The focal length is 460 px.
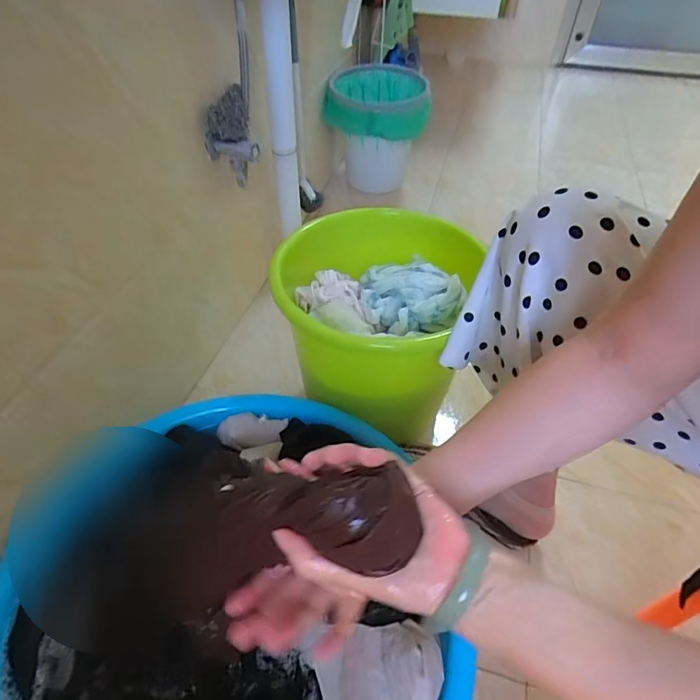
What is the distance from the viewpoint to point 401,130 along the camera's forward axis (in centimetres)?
122.2

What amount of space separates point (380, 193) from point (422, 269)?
79.1cm

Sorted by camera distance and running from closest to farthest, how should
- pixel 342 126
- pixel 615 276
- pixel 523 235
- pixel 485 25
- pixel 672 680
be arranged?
pixel 672 680 → pixel 615 276 → pixel 523 235 → pixel 342 126 → pixel 485 25

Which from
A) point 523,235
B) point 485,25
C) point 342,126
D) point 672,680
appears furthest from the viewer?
point 485,25

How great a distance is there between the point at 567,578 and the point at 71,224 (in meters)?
0.785

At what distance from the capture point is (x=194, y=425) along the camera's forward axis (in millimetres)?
625

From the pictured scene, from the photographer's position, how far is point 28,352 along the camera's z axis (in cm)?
50.1

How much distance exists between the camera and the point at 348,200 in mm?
1400

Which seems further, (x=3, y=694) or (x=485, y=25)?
(x=485, y=25)

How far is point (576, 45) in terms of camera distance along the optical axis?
6.761 ft

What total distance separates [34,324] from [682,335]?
0.591 metres

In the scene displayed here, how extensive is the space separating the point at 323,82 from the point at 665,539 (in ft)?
4.281

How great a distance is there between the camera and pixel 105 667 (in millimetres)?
450

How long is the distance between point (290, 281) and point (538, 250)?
423mm

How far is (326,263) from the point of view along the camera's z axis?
0.762m

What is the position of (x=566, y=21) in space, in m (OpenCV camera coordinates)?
(0.948, -1.439, 2.014)

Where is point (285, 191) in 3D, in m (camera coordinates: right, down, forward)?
(-0.150, -0.365, 1.062)

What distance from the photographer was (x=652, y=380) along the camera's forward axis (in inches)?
12.70

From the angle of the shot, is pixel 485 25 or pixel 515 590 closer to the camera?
pixel 515 590

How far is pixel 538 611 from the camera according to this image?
10.30 inches

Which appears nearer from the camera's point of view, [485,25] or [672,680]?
[672,680]

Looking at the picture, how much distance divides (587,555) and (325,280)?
56.9 cm

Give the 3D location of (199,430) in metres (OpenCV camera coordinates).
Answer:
(-0.203, 0.109, 0.622)
